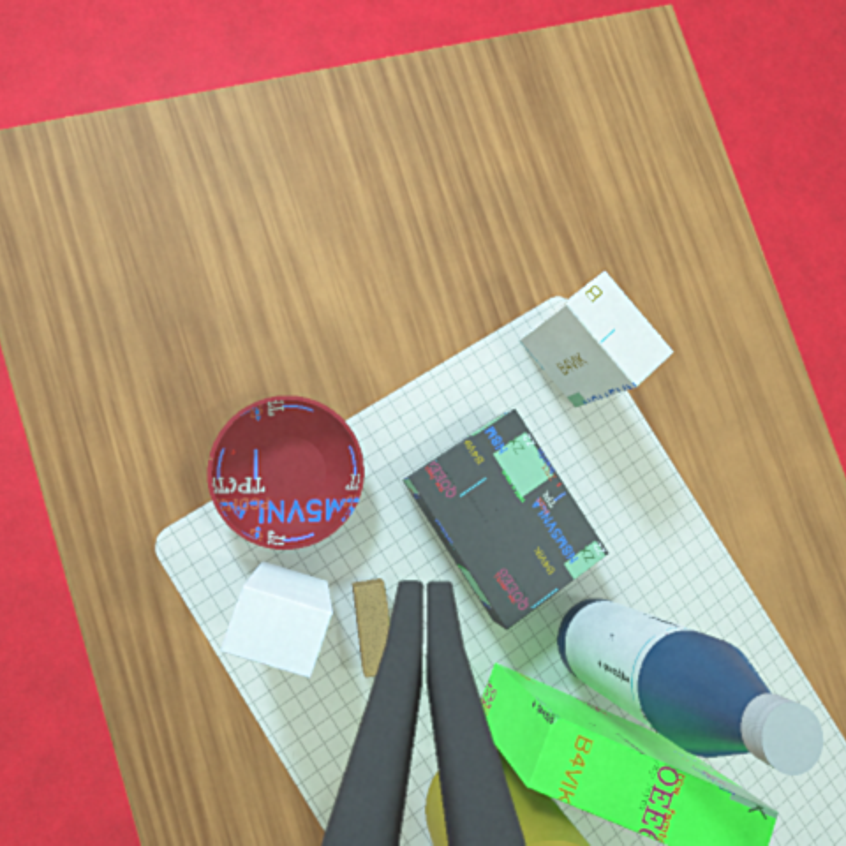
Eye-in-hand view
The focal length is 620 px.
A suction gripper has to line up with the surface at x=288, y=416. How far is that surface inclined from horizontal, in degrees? Roughly 45 degrees.
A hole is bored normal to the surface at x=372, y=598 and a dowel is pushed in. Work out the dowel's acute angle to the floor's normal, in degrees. Roughly 0 degrees.
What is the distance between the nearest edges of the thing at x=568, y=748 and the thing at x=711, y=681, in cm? Roughly 1.2 cm.
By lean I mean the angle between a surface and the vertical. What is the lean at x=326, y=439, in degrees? Roughly 50 degrees.
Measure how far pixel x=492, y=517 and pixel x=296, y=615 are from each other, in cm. Roughly 16.0 cm.
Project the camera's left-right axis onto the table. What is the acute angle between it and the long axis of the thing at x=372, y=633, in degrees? Roughly 82 degrees.
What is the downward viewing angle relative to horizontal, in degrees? Roughly 78 degrees.
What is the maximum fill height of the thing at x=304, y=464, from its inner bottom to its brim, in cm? Roughly 2.6 cm.
